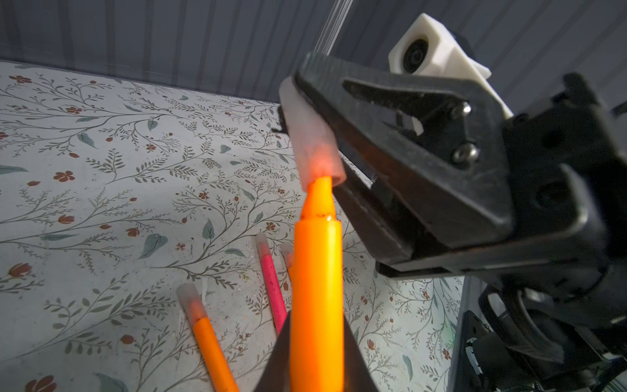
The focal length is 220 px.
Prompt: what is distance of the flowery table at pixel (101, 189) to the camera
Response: About 257 mm.

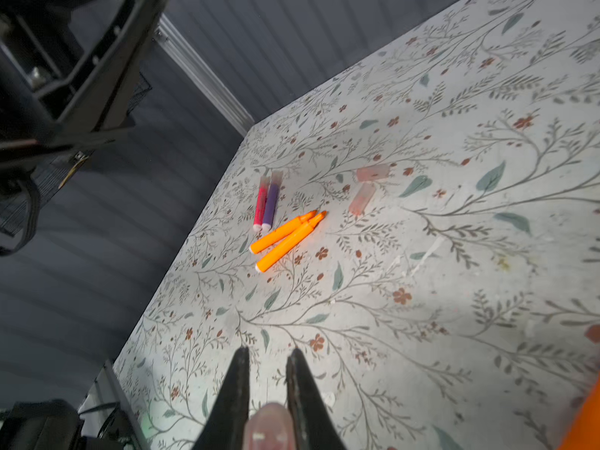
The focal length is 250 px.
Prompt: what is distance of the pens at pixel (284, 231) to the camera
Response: About 361 mm.

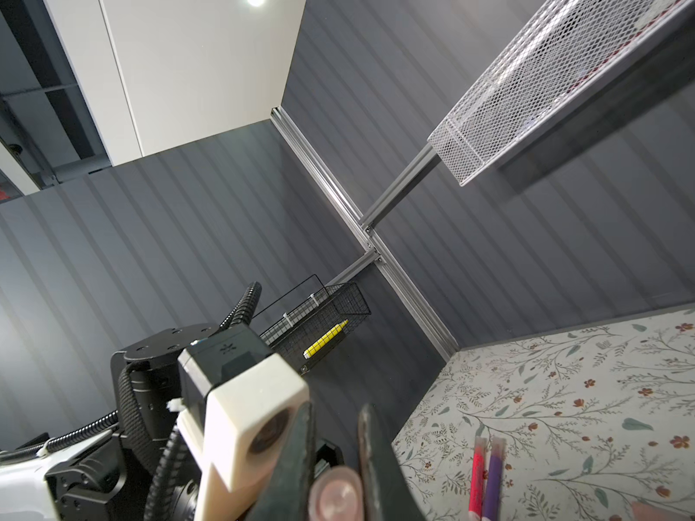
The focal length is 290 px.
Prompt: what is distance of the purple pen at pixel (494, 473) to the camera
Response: About 441 mm.

